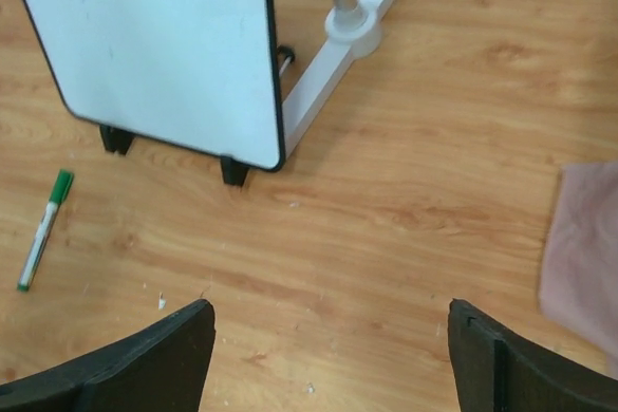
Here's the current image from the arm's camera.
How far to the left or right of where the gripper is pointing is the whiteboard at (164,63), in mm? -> left by 161
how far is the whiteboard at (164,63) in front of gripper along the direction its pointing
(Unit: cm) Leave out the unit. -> 30.8
